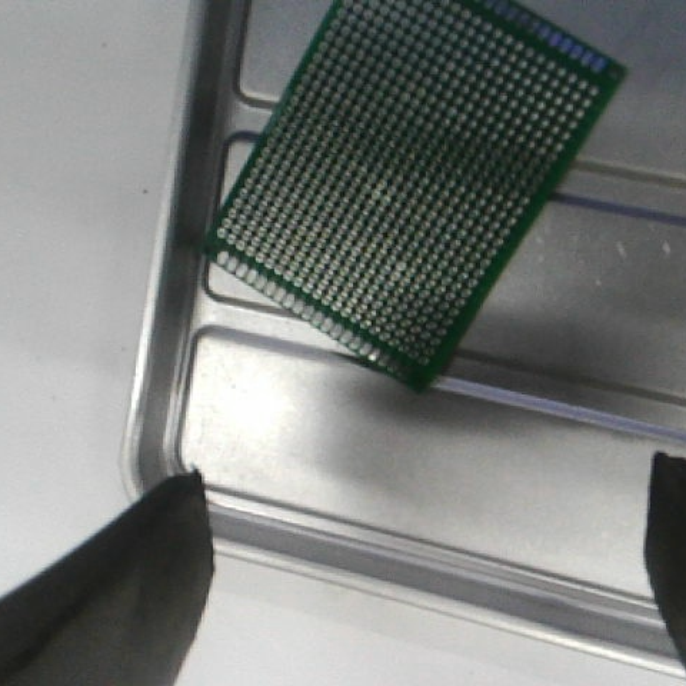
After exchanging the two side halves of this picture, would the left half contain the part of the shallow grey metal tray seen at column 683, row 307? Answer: yes
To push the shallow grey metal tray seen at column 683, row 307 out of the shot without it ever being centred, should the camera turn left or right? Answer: left
